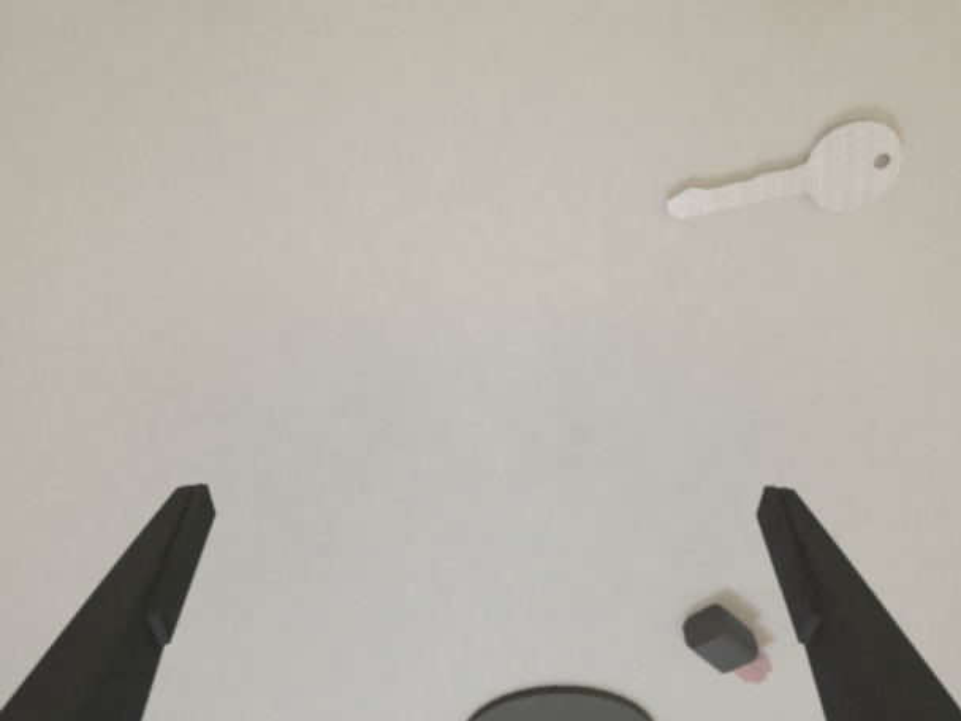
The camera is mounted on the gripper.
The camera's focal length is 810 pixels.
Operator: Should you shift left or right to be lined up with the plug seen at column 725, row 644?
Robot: right
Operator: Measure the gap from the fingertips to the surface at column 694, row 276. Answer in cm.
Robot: 9.7 cm
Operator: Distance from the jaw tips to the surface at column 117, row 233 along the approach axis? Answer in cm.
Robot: 8.3 cm
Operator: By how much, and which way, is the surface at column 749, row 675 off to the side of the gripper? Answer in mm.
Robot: 95 mm right
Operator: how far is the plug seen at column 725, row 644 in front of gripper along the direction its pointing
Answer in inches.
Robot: 2.4 in
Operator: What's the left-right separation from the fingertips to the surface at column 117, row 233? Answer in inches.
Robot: 3.8 in left
